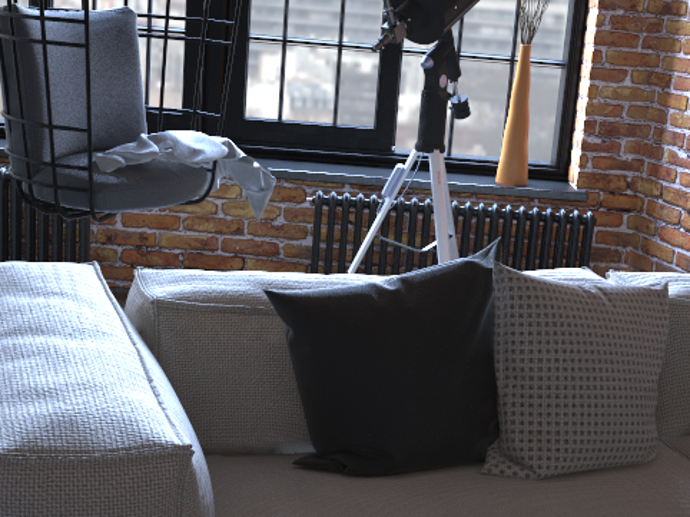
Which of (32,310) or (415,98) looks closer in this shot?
(32,310)

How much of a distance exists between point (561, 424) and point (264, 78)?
134ft

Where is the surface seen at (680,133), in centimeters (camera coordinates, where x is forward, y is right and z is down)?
(463, 122, -45)

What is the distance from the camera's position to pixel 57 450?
5.09 feet

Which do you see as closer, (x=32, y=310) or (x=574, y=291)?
(x=32, y=310)

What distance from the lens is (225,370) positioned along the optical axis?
90.7 inches

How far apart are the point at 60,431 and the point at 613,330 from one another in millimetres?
1140

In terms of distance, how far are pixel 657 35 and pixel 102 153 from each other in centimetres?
233

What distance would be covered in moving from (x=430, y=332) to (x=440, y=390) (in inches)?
4.1

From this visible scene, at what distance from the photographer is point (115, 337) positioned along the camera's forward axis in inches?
80.7

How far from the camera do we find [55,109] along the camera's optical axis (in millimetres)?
3425

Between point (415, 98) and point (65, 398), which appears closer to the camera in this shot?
point (65, 398)

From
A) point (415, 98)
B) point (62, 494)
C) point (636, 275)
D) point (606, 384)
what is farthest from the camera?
point (415, 98)

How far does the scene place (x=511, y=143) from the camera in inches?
193

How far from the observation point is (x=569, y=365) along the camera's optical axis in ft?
7.40

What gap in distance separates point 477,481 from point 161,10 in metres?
40.9

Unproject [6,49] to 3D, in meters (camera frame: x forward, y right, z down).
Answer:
(3.36, -0.88, -0.54)

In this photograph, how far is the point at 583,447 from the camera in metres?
2.25

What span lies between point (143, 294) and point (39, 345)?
435 mm

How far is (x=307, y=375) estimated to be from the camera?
2.22m

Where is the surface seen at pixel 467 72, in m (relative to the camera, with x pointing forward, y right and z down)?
(42.18, 4.04, -6.12)

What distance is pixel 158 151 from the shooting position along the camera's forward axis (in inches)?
135

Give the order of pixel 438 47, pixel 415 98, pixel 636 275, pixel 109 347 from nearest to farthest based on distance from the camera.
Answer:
pixel 109 347 < pixel 636 275 < pixel 438 47 < pixel 415 98
